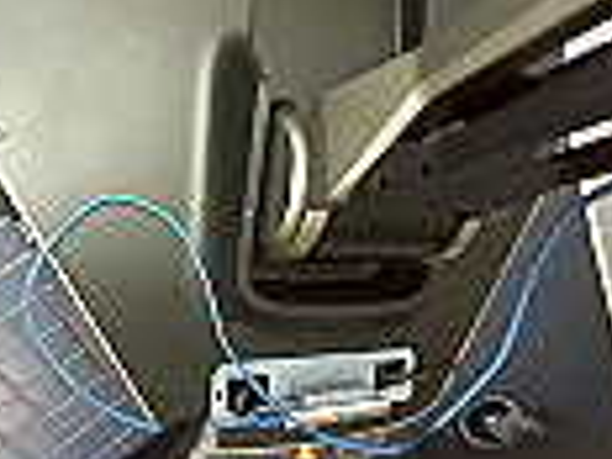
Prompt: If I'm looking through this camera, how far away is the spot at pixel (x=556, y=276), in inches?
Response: 46.0 in or so.

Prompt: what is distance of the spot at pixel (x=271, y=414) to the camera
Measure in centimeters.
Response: About 39.7 cm.

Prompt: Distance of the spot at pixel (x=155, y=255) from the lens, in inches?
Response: About 14.1 in from the camera.

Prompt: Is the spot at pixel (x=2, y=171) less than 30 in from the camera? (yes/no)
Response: yes

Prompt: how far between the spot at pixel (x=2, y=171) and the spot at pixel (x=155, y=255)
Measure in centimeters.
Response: About 11.9 cm apart.

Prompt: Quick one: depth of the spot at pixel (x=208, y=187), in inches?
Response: 14.8 in from the camera.

